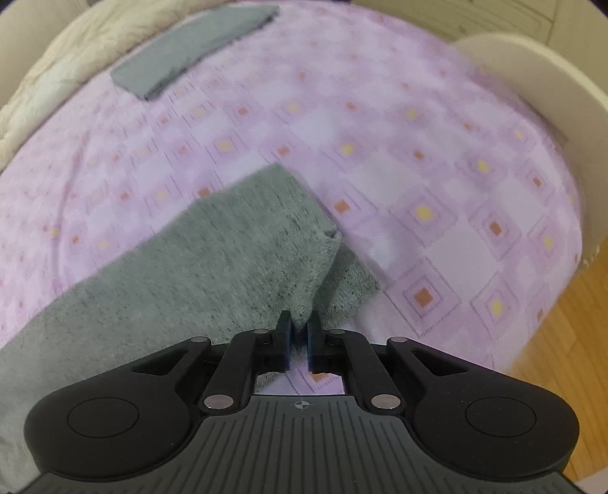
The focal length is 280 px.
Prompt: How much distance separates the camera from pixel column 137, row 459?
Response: 36 millimeters

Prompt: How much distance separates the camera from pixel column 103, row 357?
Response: 156 millimeters

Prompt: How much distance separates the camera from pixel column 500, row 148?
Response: 214 millimeters

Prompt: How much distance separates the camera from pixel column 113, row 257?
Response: 222 millimeters

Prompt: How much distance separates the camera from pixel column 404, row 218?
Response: 194 millimeters

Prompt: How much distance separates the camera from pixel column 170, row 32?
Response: 449 millimeters

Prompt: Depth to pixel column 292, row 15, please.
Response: 380 millimeters

